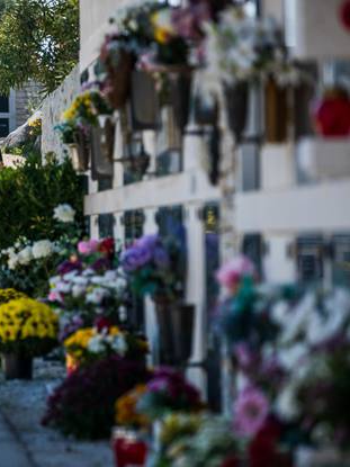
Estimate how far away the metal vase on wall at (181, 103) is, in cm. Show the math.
Edges: (186, 67), (181, 131)
True size ≈ 32.4 cm
Size in pixels = √((186 - 181)² + (131 - 67)²) = 64 px
Focal length ≈ 2260 px
Depth = focal length × true size / size in pixels = 2260 × 32.4 / 64 = 1144.1 cm
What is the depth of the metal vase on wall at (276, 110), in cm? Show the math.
Edges: (274, 80), (274, 142)
True size ≈ 25.3 cm
Size in pixels = 142 - 80 = 62 px
Depth = focal length × true size / size in pixels = 2260 × 25.3 / 62 = 922.2 cm
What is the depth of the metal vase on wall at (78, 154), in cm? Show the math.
Edges: (75, 130), (83, 173)
True size ≈ 34.6 cm
Size in pixels = √((83 - 75)² + (173 - 130)²) = 44 px
Depth = focal length × true size / size in pixels = 2260 × 34.6 / 44 = 1777.2 cm
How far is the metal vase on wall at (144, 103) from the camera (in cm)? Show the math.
Edges: (144, 71), (144, 130)
True size ≈ 34.0 cm
Size in pixels = 130 - 71 = 59 px
Depth = focal length × true size / size in pixels = 2260 × 34.0 / 59 = 1302.4 cm
